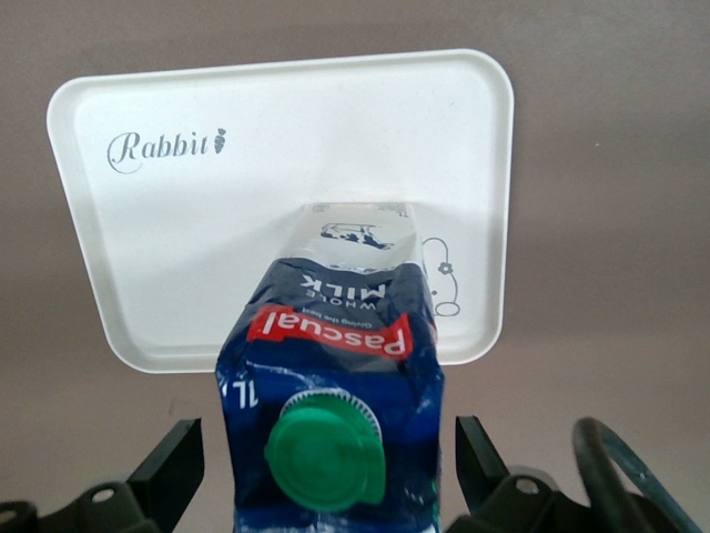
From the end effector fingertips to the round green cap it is 4.9 centimetres.
